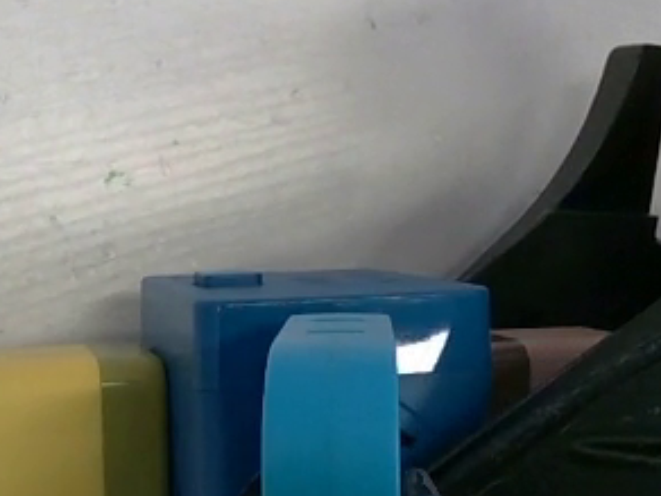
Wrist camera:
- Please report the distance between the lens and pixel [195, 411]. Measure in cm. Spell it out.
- Fifteen centimetres.
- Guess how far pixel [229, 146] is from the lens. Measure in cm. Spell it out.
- Twenty-four centimetres.
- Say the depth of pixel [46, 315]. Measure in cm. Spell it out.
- Twenty-one centimetres.
